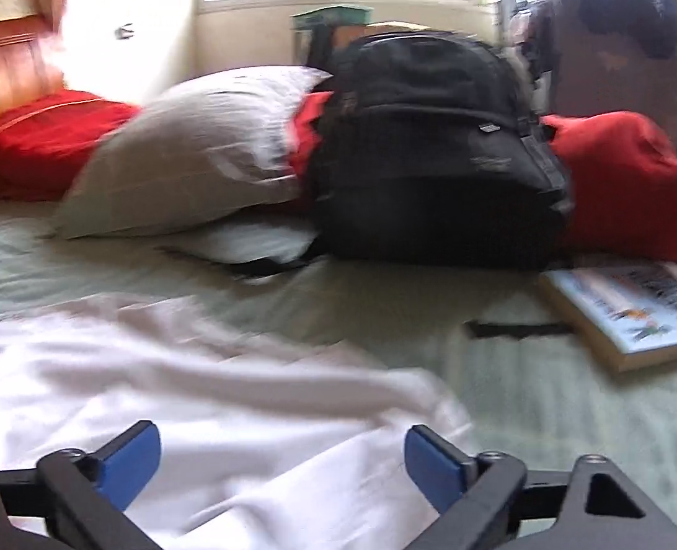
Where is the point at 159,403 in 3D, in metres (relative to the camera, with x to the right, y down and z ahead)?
(-0.151, 0.108, 0.361)

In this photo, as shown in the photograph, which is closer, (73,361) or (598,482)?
(598,482)

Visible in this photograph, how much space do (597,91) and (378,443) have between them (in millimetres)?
1561

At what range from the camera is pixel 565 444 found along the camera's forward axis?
1.103ft

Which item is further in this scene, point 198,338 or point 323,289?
point 323,289

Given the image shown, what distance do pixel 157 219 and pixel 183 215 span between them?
0.146 ft

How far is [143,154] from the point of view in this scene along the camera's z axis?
2.315ft

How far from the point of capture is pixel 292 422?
0.351 metres

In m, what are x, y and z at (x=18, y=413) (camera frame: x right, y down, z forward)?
(-0.280, 0.117, 0.323)

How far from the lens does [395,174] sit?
19.52 inches

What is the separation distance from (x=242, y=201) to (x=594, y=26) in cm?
141.6

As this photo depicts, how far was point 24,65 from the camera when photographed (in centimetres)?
127.2

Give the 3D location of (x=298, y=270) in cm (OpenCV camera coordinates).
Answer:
(-5.1, -0.6, 58.6)

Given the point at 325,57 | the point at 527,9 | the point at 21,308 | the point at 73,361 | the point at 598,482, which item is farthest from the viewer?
the point at 325,57

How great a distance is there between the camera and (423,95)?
22.04 inches

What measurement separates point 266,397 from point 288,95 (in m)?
0.787

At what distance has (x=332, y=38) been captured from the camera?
1.691 metres

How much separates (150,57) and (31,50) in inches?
34.87

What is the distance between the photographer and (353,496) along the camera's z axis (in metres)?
0.287

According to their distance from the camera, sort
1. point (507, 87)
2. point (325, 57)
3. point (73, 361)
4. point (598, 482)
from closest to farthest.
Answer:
point (598, 482) < point (73, 361) < point (507, 87) < point (325, 57)

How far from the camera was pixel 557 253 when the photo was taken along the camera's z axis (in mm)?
623

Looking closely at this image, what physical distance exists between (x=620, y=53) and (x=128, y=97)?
7.118 feet

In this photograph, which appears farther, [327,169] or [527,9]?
[527,9]
